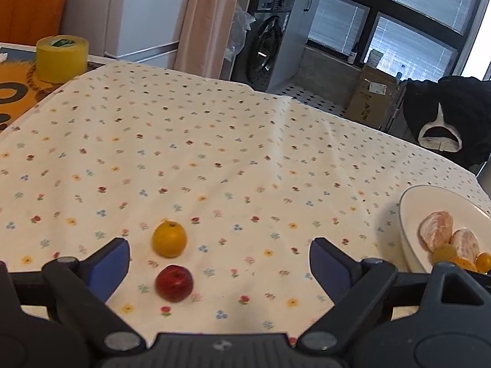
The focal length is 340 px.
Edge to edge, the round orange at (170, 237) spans 2.5 cm.
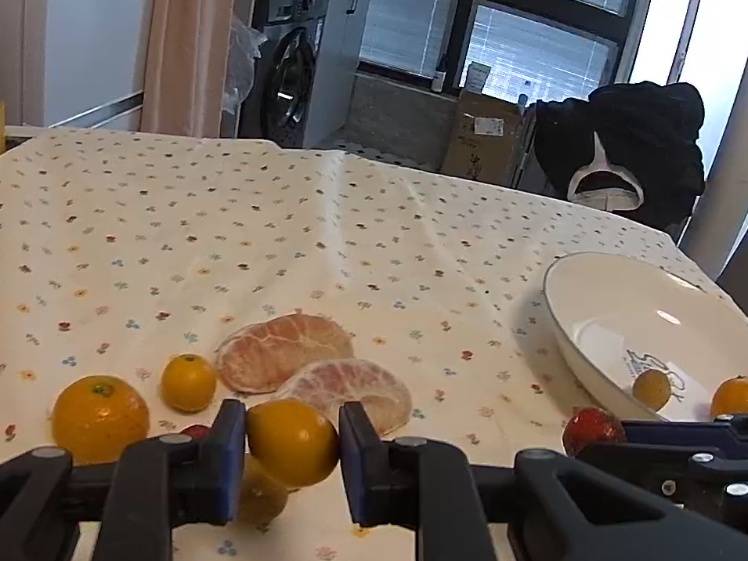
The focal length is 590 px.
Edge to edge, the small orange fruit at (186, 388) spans 2.5 cm.
